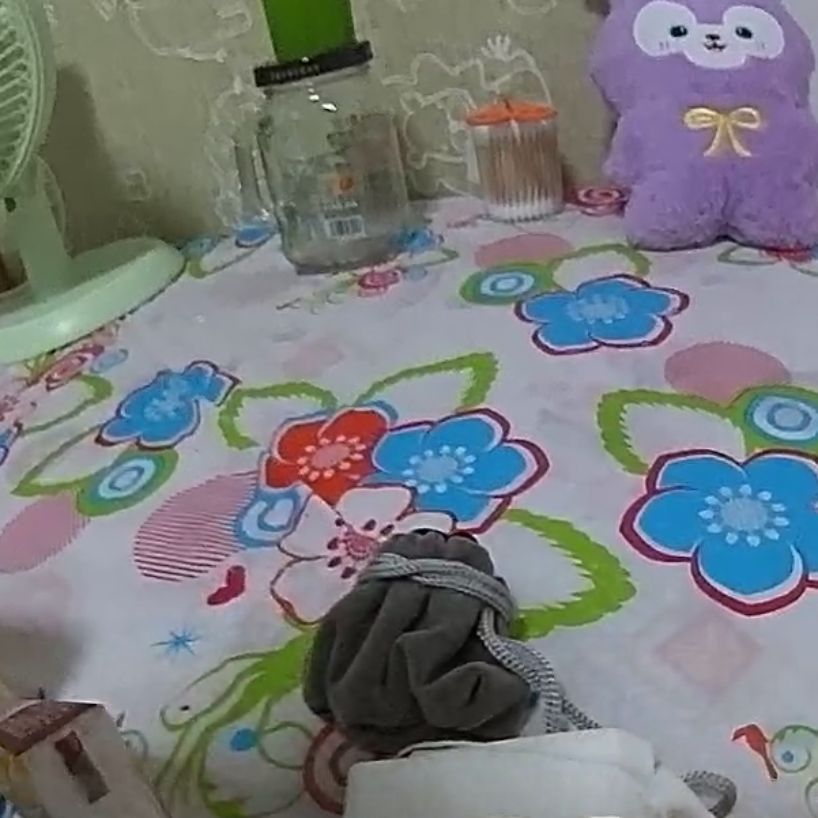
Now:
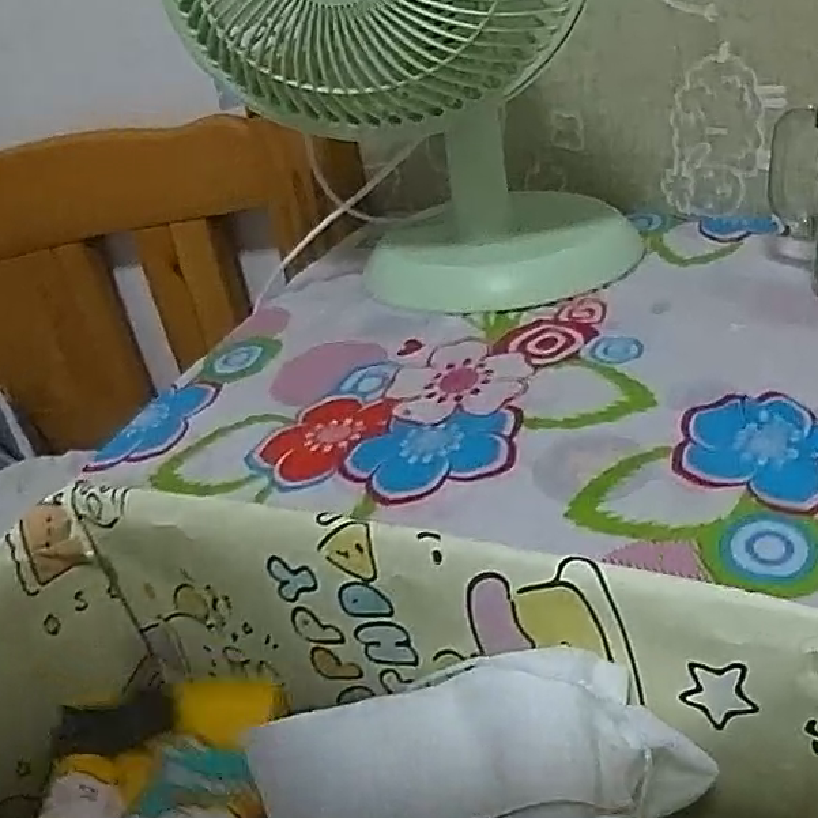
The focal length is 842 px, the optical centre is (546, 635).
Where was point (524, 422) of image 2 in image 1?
[21, 433]
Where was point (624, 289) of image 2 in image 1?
[145, 309]
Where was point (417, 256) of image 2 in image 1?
[0, 322]
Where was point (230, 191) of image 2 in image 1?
out of view
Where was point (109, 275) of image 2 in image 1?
out of view
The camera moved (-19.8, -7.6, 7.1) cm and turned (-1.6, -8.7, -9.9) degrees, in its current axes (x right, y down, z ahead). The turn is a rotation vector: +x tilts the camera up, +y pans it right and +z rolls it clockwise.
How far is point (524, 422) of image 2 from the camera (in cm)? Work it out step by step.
Same point in image 1: (21, 433)
Lens distortion: too large to triangulate
Estimated depth ~ 35.7 cm
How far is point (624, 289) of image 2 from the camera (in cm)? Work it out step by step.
Same point in image 1: (145, 309)
Lens distortion: too large to triangulate
Estimated depth ~ 45.0 cm
